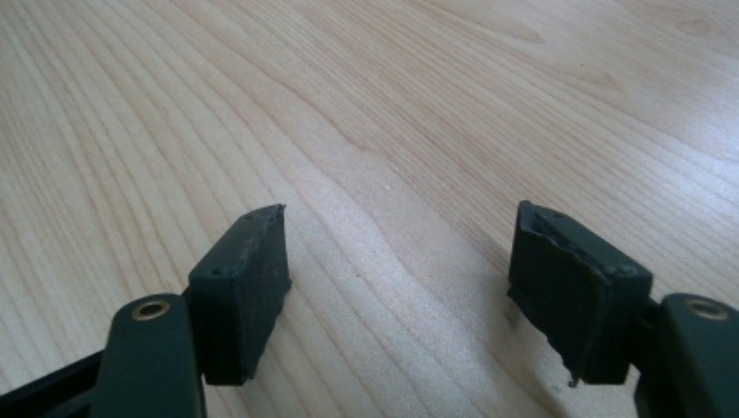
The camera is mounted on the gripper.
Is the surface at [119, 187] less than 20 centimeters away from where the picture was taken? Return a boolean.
true
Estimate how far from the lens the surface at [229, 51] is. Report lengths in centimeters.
Close to 15.7 centimeters.
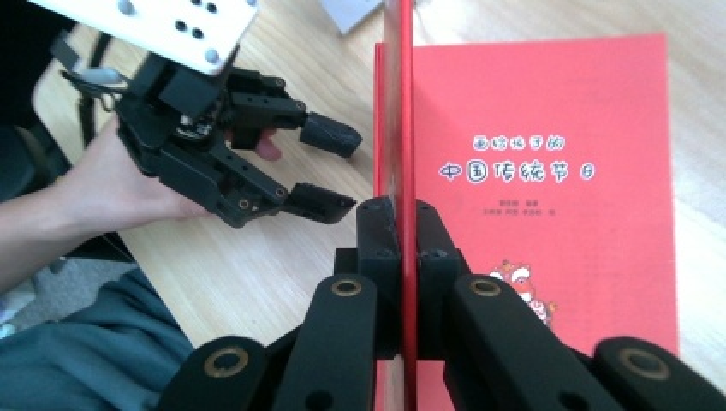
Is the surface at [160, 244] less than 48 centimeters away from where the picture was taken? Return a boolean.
true
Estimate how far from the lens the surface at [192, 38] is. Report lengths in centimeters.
Close to 15.6 centimeters.
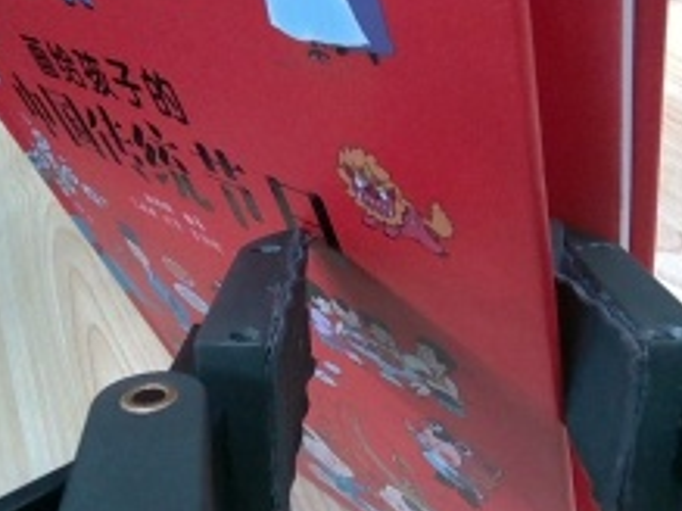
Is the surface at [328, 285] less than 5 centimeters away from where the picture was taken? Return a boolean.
false
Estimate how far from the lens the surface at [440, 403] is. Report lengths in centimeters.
Close to 11.2 centimeters.
